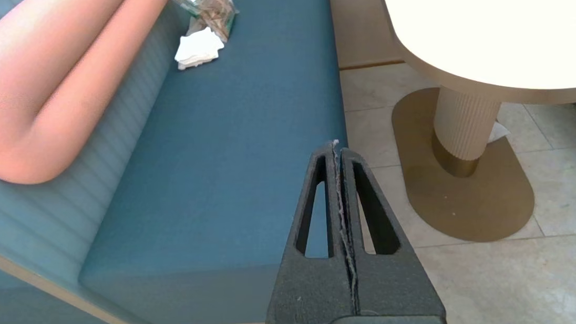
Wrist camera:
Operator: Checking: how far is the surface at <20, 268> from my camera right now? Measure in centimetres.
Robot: Depth: 57.0 centimetres.
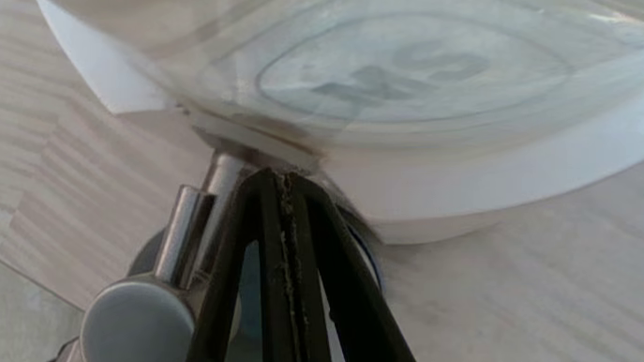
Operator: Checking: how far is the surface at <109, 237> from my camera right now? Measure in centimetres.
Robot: Depth: 38.7 centimetres.
